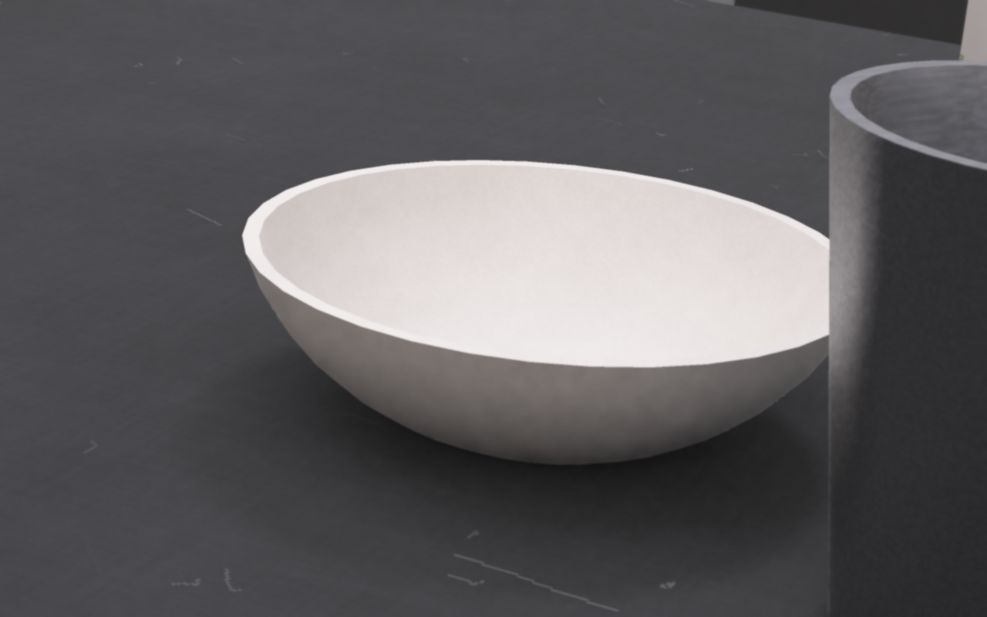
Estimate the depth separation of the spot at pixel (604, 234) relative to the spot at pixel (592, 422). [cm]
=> 9.2 cm
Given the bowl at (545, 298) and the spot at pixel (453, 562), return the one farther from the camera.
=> the bowl at (545, 298)
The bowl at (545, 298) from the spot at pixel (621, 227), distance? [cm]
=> 2.2 cm
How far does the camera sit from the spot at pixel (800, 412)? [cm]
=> 44.9 cm
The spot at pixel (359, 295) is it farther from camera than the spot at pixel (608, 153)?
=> nope
